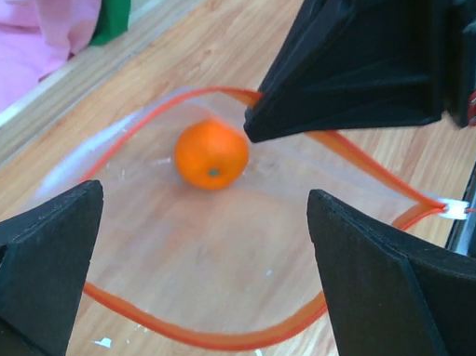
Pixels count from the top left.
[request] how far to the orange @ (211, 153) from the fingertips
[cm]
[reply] 22.8 cm
